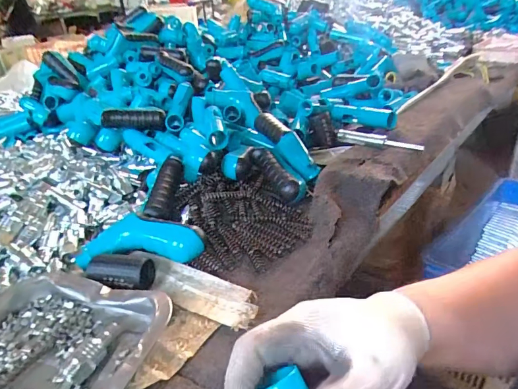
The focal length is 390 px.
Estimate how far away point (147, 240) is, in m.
0.41
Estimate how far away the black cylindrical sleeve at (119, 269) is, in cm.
38.9
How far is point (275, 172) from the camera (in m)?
0.52
